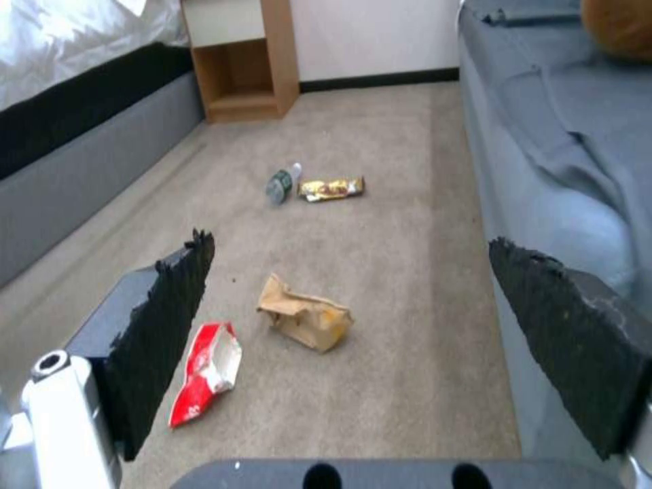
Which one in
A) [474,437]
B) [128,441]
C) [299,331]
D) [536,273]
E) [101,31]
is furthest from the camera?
[101,31]

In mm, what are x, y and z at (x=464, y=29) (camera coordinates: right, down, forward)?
(438, -521, 1050)

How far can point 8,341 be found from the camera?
762 millimetres

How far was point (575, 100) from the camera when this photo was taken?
1.396 feet

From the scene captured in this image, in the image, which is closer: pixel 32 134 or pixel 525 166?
pixel 525 166

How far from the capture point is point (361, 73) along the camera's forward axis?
5.642 ft

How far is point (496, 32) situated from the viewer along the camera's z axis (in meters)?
0.753

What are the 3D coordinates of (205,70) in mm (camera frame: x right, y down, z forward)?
(-600, -654, 1622)

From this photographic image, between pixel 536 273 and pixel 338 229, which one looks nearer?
pixel 536 273

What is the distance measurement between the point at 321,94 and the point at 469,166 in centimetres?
96.7

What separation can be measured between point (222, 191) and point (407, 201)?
618 mm

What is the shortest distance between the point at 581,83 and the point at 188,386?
702 mm

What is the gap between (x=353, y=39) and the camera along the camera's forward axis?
65.23 inches

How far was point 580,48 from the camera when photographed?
56.7 centimetres

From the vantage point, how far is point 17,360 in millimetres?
716

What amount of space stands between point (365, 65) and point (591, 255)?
158.9 cm

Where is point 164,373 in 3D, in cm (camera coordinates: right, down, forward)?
(-4.5, 2.6, 9.0)

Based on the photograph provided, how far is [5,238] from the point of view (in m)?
0.898

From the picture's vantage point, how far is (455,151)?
1122 millimetres

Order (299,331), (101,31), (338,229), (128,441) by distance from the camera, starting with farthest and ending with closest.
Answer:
(101,31), (338,229), (299,331), (128,441)

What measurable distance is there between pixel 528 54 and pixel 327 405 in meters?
0.585

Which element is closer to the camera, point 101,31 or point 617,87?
point 617,87

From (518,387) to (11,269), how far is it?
4.040ft
